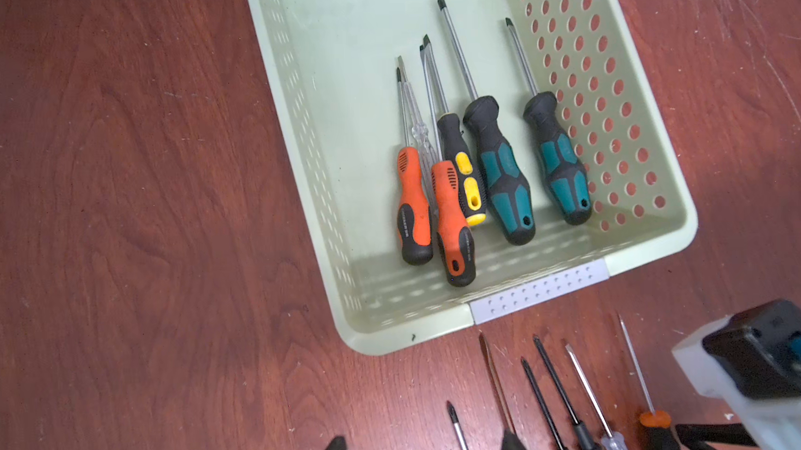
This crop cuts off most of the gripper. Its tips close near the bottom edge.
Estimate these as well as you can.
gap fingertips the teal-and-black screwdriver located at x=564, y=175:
20.6 cm.
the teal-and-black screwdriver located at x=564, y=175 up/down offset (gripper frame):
Up: 3.9 cm.
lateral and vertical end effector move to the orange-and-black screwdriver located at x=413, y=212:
Left: 1.1 cm and up: 1.9 cm.
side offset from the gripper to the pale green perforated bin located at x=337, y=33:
Left: 7.7 cm.
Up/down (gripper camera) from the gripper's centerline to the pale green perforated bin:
Up.
